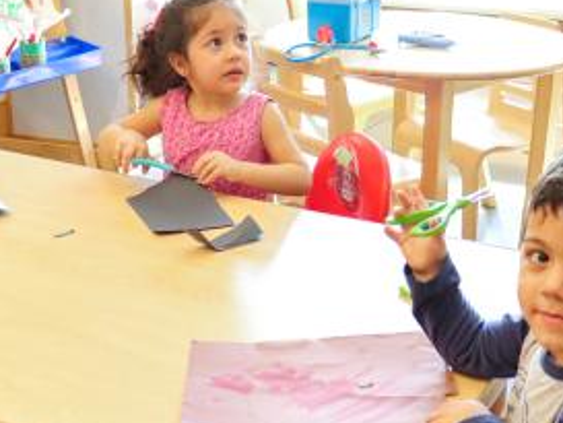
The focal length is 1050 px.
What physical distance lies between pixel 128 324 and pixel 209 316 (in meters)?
0.09

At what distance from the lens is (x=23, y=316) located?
48.2 inches

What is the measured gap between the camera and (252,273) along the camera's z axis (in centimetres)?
135

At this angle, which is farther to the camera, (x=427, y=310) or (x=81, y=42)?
(x=81, y=42)

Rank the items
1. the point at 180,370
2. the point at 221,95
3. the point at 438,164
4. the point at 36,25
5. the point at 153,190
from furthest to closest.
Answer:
the point at 36,25 > the point at 438,164 > the point at 221,95 > the point at 153,190 > the point at 180,370

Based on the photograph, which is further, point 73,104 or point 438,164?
point 73,104

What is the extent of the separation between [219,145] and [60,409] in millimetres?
980

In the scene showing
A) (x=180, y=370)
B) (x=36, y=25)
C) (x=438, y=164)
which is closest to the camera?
(x=180, y=370)

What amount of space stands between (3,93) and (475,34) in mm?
1487

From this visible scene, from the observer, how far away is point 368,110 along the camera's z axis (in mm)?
3217

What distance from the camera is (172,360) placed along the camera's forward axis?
1119mm

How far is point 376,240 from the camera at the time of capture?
1446 millimetres

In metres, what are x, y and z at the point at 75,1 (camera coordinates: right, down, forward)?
(-0.71, -0.72, 3.59)

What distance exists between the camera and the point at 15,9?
3.41 m

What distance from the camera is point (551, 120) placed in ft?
9.20

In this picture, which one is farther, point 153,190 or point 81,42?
point 81,42

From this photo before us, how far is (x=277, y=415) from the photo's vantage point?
101 cm

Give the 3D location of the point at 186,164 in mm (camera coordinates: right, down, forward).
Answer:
(-179, -90, 1984)

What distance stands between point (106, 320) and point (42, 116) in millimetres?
2608

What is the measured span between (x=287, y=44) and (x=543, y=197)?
6.49 ft

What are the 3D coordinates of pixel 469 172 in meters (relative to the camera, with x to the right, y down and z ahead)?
(0.50, -0.11, 2.85)

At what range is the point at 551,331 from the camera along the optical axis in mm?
930

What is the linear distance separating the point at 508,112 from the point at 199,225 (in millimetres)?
1801
